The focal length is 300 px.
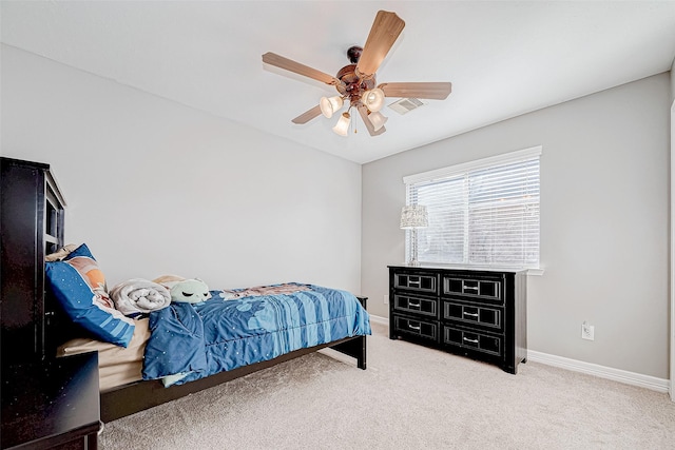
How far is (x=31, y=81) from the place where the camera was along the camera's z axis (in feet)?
7.28

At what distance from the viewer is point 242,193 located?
3.41 meters

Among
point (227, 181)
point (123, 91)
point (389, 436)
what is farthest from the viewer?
point (227, 181)

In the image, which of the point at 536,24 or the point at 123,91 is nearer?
the point at 536,24

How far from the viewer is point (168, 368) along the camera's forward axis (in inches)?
60.5

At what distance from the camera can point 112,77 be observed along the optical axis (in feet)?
8.29

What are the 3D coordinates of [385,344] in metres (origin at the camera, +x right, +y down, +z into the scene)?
(0.53, 1.32, 3.35)

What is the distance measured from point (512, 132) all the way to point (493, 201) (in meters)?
0.75

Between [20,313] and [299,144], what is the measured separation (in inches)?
128

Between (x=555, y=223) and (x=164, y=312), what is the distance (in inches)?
130

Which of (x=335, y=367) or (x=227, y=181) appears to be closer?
(x=335, y=367)

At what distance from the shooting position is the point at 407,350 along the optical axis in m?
3.15

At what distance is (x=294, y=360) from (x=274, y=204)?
5.90ft

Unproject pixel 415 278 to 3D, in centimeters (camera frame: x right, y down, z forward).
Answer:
(86, 59, 334)

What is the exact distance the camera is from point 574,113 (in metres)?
2.81

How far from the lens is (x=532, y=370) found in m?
2.69

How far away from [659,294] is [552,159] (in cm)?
137

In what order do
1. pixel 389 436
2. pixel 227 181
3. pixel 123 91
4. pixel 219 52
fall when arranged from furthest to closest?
pixel 227 181
pixel 123 91
pixel 219 52
pixel 389 436

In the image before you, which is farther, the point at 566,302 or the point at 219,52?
the point at 566,302

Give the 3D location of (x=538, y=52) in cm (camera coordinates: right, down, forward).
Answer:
(141, -121, 212)

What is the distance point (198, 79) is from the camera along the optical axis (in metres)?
2.54

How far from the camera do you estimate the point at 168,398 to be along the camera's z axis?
1.66 meters

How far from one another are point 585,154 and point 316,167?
294cm
